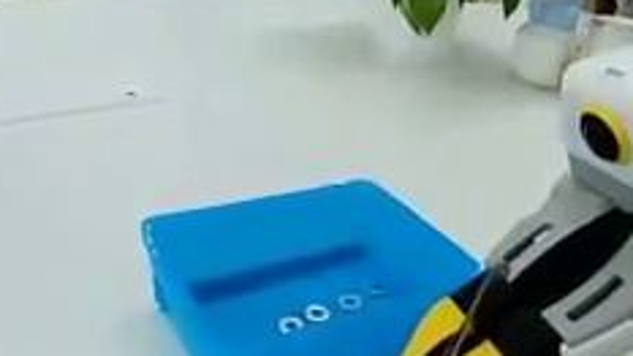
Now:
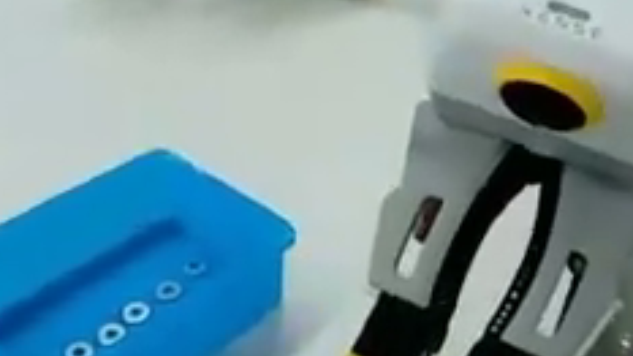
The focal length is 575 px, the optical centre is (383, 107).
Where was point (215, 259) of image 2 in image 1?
[397, 286]
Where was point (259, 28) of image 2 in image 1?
[454, 99]
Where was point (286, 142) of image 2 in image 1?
[471, 203]
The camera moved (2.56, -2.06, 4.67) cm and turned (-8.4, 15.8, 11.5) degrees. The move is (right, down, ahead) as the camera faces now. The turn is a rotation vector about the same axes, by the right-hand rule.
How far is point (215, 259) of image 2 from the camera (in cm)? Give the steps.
Same point in image 1: (397, 286)
Lens distortion: too large to triangulate
Depth by eye ≈ 33.0 cm
